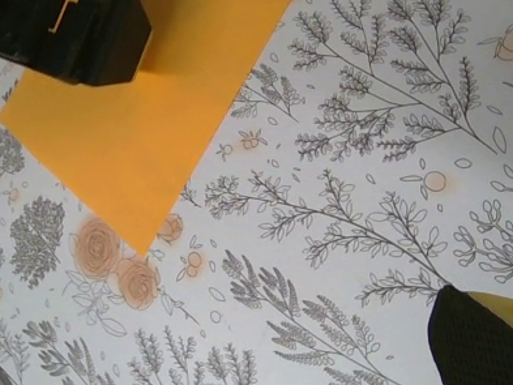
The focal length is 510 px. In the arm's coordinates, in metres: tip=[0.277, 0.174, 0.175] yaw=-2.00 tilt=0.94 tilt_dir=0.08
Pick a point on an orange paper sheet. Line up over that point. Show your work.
Orange paper sheet: at (123, 145)
Where the gripper would land: (395, 309)
Gap right in the image ~ -0.157 m
Gap up in the image ~ 0.104 m
Image right, in the arm's axes = (cos(yaw), sin(yaw)) = (cos(-2.00), sin(-2.00)) = (-0.416, -0.909)
Image up, in the arm's axes = (-sin(yaw), cos(yaw)) = (0.909, -0.416)
Move = gap right * image right + gap up * image up = -0.157 * (-0.416, -0.909) + 0.104 * (0.909, -0.416) = (0.160, 0.099) m
New position = tip + move = (0.277, 0.174) + (0.160, 0.099) = (0.437, 0.273) m
Length of the move = sqrt(0.160**2 + 0.099**2) = 0.188 m
Lined up before moving (within 0.02 m)? 0.188 >= 0.02, so no
